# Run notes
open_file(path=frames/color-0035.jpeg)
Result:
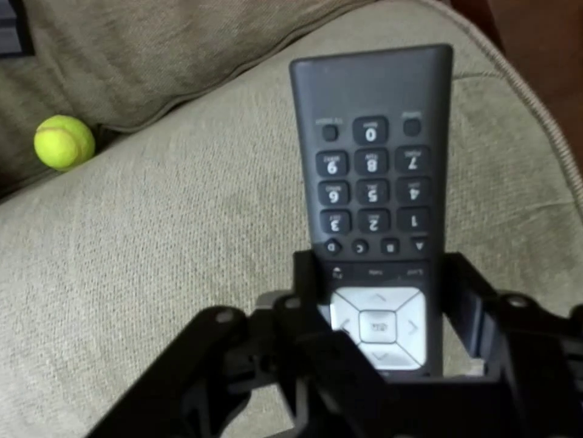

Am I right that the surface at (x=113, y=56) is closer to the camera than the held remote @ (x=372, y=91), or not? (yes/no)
no

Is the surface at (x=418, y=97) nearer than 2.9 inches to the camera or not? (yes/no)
no

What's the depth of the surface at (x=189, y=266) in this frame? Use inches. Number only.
11.9

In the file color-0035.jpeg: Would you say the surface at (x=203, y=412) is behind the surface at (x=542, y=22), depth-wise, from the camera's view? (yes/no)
no

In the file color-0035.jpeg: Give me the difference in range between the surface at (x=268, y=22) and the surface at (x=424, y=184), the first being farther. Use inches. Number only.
14.1

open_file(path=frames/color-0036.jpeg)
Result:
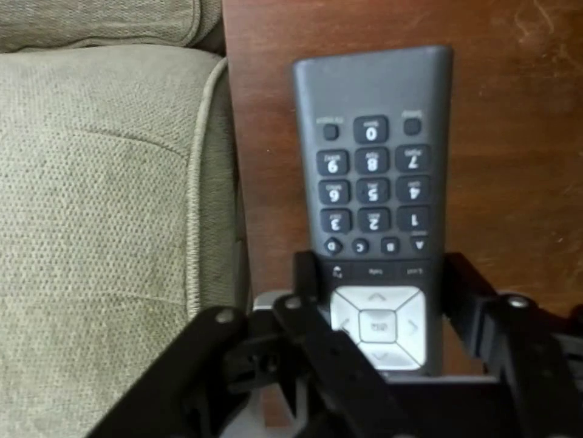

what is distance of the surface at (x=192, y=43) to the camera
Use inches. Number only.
19.2

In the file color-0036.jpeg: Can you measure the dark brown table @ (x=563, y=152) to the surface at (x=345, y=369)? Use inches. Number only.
15.4

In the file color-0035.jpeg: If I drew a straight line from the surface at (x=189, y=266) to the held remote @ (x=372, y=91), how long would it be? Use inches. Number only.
8.1

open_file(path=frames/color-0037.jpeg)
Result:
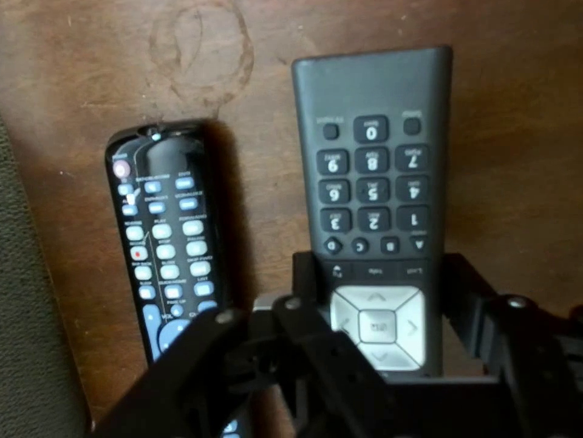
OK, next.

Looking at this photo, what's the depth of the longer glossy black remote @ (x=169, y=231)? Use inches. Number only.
8.2

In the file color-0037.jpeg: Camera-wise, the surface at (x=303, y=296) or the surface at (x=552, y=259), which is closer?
surface at (x=303, y=296)

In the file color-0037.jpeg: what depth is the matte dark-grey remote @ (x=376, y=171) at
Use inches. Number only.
5.8

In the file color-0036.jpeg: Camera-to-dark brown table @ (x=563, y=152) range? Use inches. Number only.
15.5

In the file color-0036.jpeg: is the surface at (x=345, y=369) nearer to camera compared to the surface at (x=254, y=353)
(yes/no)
yes

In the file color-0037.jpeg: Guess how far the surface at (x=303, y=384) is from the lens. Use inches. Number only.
4.0

